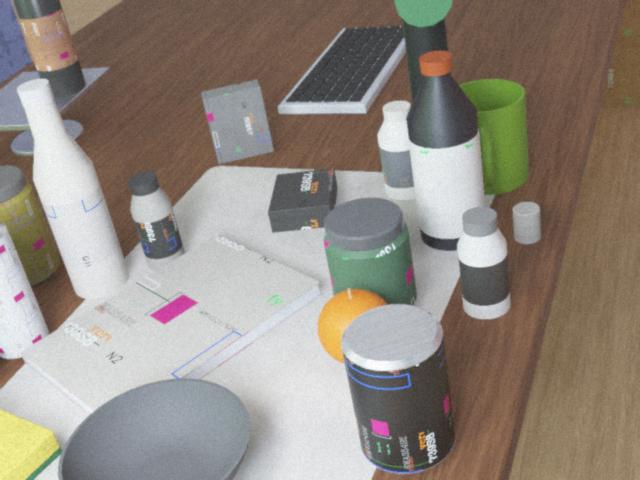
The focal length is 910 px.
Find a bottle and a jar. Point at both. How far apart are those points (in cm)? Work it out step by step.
Bottle: pixel (72, 199), depth ≈ 90.7 cm
Jar: pixel (370, 250), depth ≈ 80.5 cm
Difference across the image ≈ 29.4 cm
Depth difference = 90.7 − 80.5 = 10.2 cm
Total distance = √(difference across the image² + depth difference²) = √(29.4² + 10.2²) = 31.1 cm
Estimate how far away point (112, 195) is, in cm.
116.8
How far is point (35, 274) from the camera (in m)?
0.997
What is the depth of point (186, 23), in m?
1.733
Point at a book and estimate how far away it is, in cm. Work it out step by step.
Position in the image: (171, 323)
Opposite edges: (63, 393), (279, 264)
Apparent size = √((279 − 63)² + (393 − 264)²) = 252 px
Actual size ≈ 24.6 cm
Depth = focal length × actual size / apparent size = 910 × 24.6 / 252 = 88.8 cm
